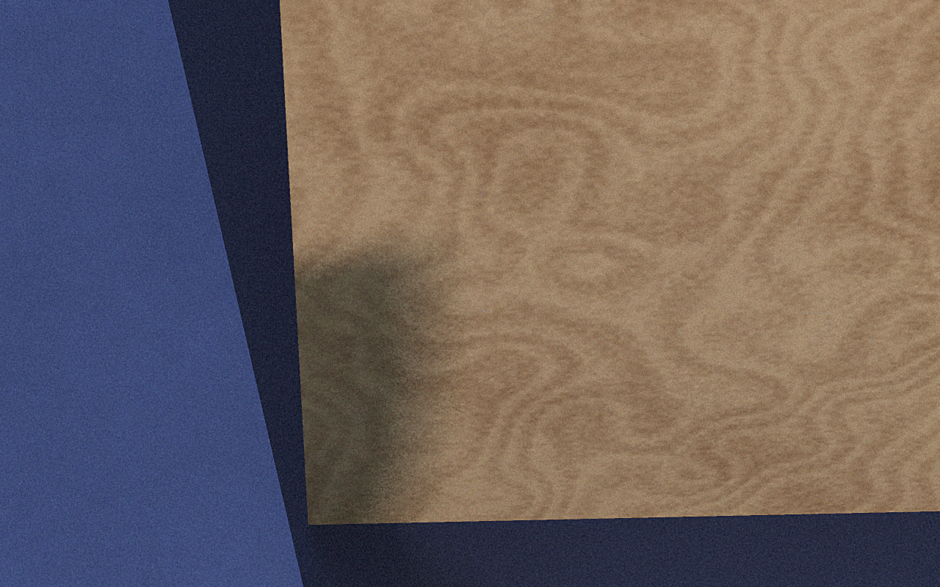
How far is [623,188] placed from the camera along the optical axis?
1.581 feet

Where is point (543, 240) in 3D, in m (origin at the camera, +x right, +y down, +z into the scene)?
(0.014, -0.010, 0.496)

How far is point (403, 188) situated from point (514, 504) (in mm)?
131

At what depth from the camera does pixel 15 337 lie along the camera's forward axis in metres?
0.62

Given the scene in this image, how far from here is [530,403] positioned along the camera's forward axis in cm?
54.9

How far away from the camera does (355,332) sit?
522mm

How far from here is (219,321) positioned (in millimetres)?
622

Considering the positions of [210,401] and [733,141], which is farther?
[210,401]

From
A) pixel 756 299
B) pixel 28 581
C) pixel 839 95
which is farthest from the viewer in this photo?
pixel 28 581

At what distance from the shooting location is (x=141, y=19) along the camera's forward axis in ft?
2.20

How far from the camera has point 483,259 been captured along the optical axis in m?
0.50

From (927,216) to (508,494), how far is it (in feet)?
0.44

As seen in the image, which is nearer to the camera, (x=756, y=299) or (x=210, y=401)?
(x=756, y=299)

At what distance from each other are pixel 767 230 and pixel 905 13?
0.224ft

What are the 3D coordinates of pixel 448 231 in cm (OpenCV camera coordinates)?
(-0.4, -1.2, 49.2)

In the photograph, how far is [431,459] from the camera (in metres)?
0.57

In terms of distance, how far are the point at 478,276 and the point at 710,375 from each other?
65 millimetres

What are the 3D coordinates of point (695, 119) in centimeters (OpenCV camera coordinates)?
(4.1, -3.2, 46.4)

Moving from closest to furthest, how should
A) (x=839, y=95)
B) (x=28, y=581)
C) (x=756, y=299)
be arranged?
1. (x=839, y=95)
2. (x=756, y=299)
3. (x=28, y=581)

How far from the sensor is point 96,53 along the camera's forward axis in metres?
0.67

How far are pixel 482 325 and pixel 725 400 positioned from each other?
0.206 feet

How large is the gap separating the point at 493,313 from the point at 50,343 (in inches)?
5.75

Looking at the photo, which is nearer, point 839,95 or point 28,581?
point 839,95
